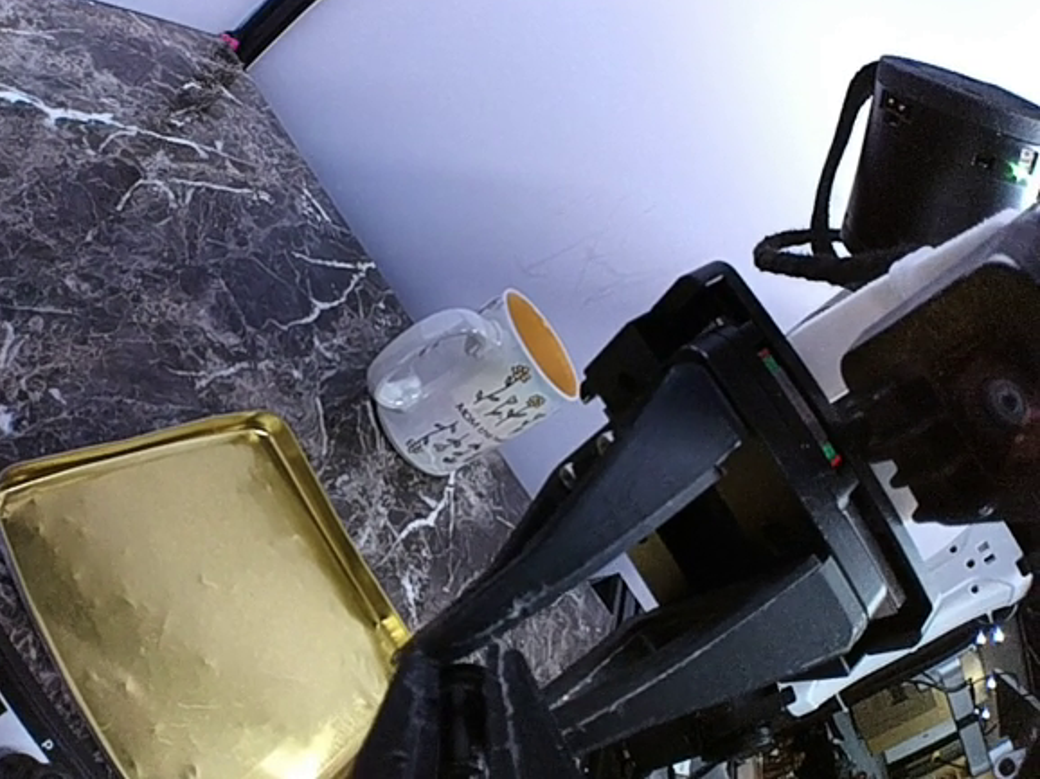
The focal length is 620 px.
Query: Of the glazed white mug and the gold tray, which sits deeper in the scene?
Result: The glazed white mug
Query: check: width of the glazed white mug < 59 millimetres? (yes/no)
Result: No
